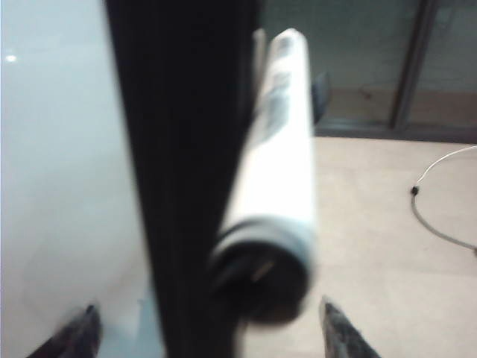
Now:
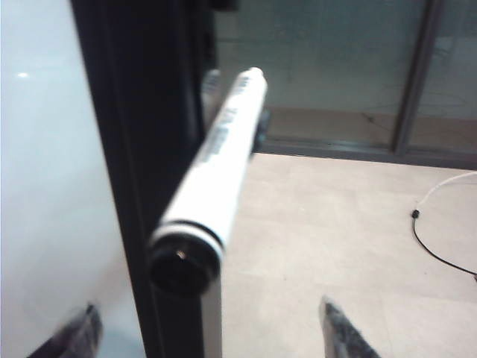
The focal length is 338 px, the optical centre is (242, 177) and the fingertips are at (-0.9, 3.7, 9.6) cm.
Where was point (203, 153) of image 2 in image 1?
[260, 129]
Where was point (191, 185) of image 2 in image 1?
[255, 172]
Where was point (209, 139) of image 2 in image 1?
[264, 112]
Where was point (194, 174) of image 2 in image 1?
[255, 158]
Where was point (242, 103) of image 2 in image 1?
[292, 65]
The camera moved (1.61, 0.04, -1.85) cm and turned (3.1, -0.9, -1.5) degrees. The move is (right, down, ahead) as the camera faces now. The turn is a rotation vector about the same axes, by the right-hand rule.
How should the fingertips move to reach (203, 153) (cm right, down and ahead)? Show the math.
In image 1: (260, 129)
Lens distortion: small
Without the rotation = (260, 129) rotated by (-3.1, 0.9, 1.5) degrees = (266, 148)
Parallax in x = 266 - 203 = 63 px
Pixels from centre = 266 - 242 = 24 px
Depth = (focal length * move right - pixels from centre * move ahead) / parallax = (338 * 1.61 - 24 * (-1.85)) / 63 = (544.18 - (-44.4)) / 63 = 588.58 / 63 = 9.3 cm
Right of the camera = (x - centre x) * depth / focal length = (203 - 242) * 9.3 / 338 = -1.1 cm
Down from the camera = (y - centre y) * depth / focal length = (153 - 177) * 9.3 / 338 = -0.7 cm
From the fingertips = (right, down, depth) - fingertips = (-1.1, -0.7, 9.3) - (-0.9, 3.7, 9.6) = (-0.2, -4.4, -0.3) cm
Would closing now pinch that exact spot? no
